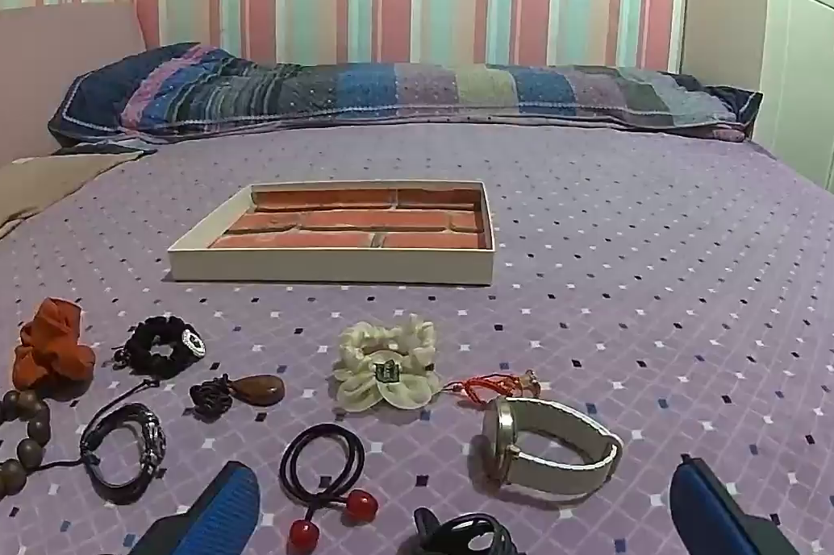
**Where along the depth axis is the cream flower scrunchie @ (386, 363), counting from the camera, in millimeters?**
326 mm

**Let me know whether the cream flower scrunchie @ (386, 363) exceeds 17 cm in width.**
nope

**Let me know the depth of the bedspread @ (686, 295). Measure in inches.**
18.4 in

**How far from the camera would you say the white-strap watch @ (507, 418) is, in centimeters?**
26.0 cm

